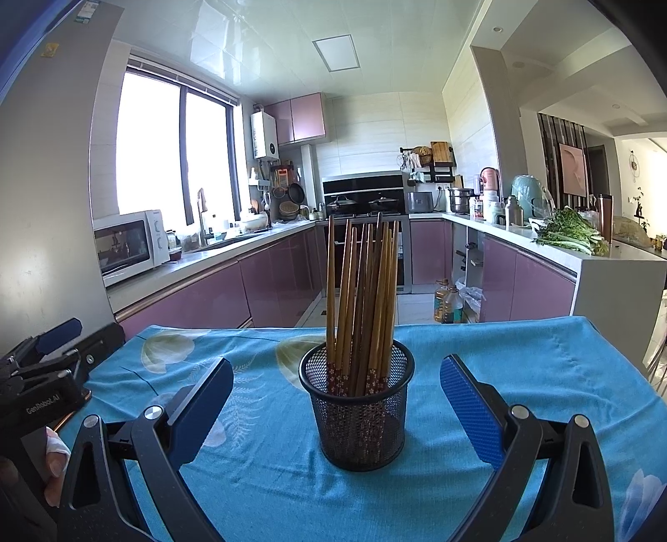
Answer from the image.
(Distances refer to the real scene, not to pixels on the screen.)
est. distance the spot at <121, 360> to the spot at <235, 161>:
2.29 meters
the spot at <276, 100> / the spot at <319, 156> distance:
0.86 meters
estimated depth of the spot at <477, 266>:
1.51 meters
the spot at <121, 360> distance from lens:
0.36 meters
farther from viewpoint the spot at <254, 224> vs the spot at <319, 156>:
the spot at <319, 156>
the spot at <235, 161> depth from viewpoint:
2.13 meters
